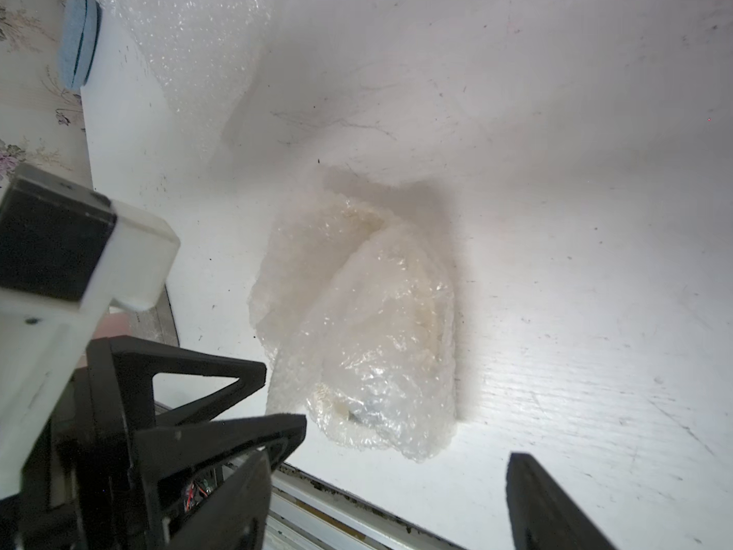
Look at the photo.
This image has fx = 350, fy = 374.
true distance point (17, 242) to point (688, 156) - 25 cm
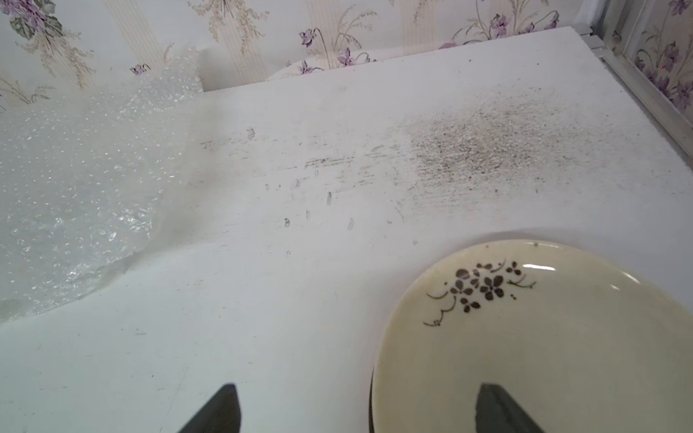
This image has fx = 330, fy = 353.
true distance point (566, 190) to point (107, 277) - 36 cm
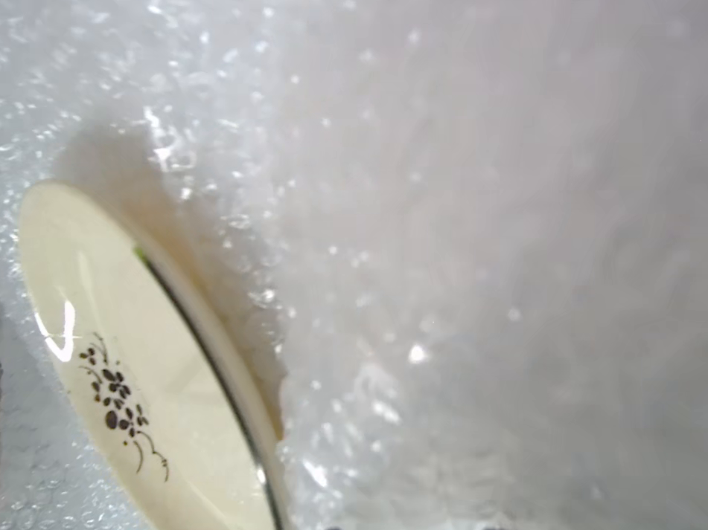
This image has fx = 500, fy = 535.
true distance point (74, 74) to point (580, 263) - 15 cm
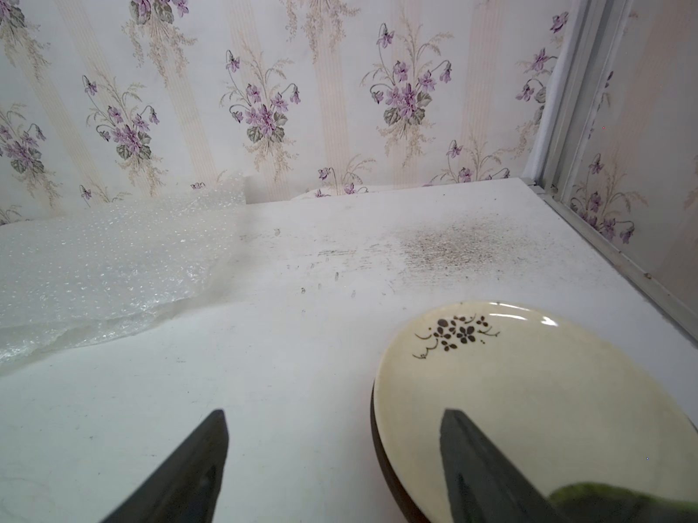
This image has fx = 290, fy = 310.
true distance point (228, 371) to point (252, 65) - 39 cm
